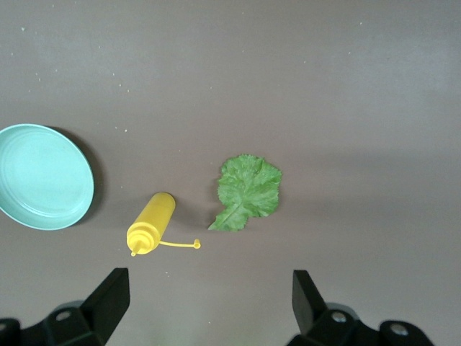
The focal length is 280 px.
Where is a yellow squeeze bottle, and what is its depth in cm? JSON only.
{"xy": [146, 231], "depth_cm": 38.8}
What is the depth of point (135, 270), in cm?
57.6
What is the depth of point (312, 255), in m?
0.56
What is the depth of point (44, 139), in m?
0.49
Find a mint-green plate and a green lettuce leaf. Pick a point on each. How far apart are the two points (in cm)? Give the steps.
Mint-green plate: pixel (47, 183), depth ≈ 52.1 cm
Green lettuce leaf: pixel (248, 182), depth ≈ 50.4 cm
Offset in the image plane ≈ 37.9 cm
Depth offset = 52.1 − 50.4 = 1.7 cm
Total distance = √(offset in the image plane² + depth offset²) = √(37.9² + 1.7²) = 37.9 cm
